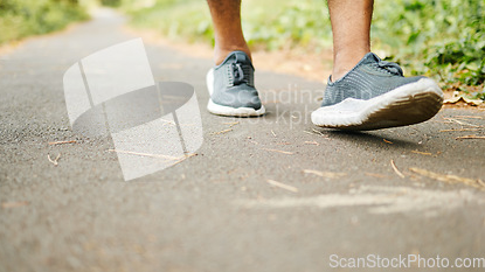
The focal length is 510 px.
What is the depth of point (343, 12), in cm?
105.3
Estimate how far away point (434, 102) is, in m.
0.860
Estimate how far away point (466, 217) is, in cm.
68.0
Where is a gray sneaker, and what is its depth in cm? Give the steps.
Location: (378, 98)
Edge pixels: (312, 112), (442, 92)
Size in the image = sqrt((442 - 312)^2 + (112 - 92)^2) = 132 px
Actual size: about 24.0 cm
Depth = focal length * actual size / size in the image = 510 * 24.0 / 132 = 92.7 cm
